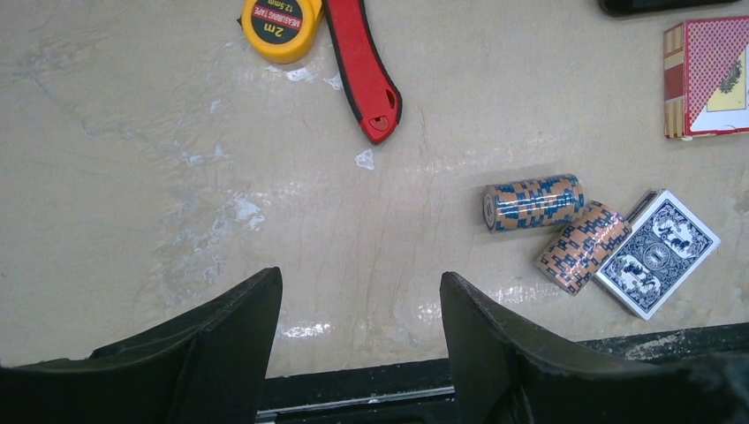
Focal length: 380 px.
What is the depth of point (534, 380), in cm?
6.0
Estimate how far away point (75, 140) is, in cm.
31.7
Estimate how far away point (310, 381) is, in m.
0.335
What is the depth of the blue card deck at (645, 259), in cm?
30.4
